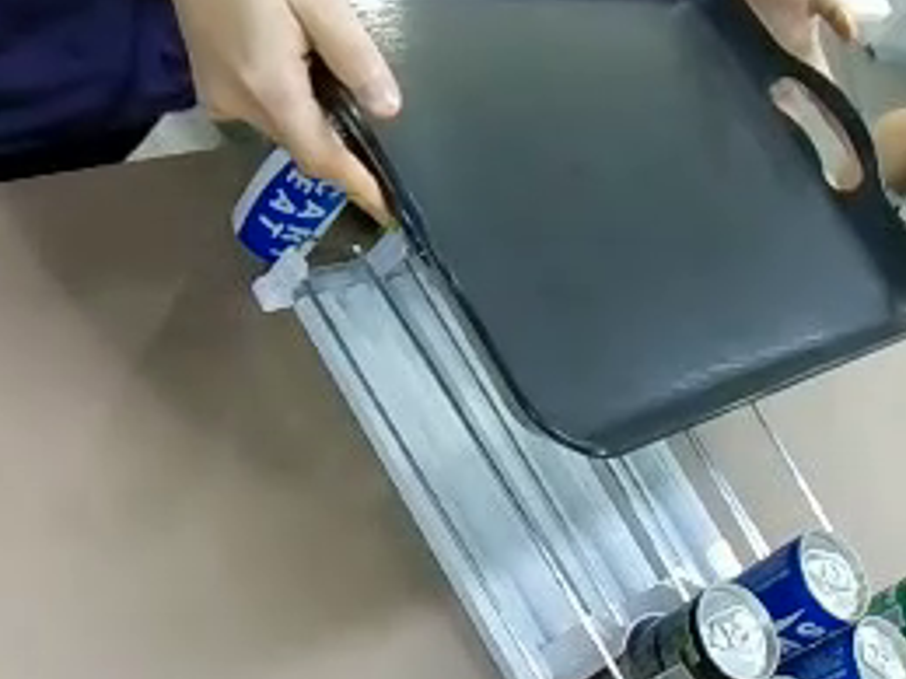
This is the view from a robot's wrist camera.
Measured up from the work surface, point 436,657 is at 0.0 centimetres.
